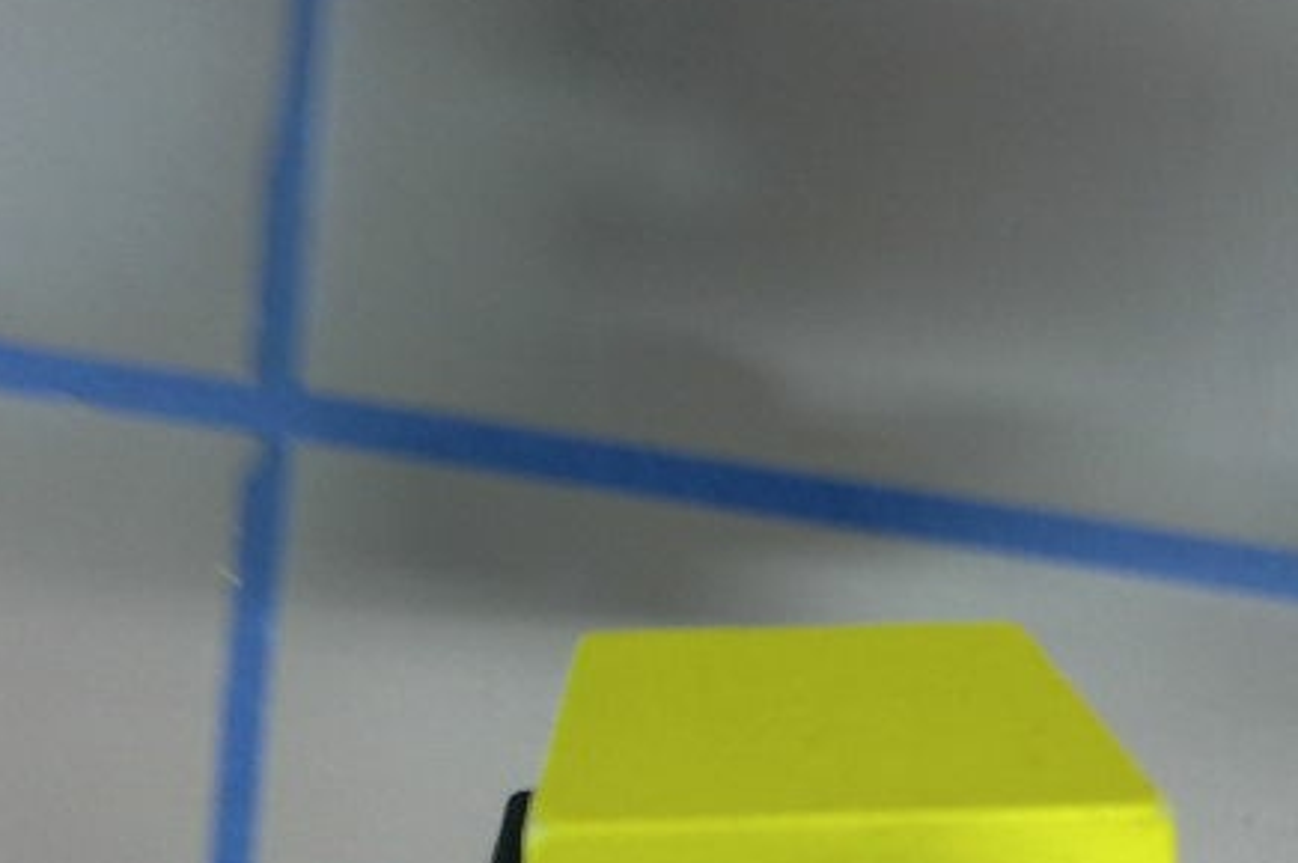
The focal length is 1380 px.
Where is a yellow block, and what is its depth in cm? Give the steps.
Pixel: (826, 849)
Opposite edges: (525, 849), (1171, 849)
Apparent span = 1171 - 525 = 646 px
Physical span ≈ 5.2 cm
Depth = focal length · physical span / apparent span = 1380 · 5.2 / 646 = 11.1 cm
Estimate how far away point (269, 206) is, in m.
0.265
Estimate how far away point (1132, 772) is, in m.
0.118
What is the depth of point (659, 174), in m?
0.259
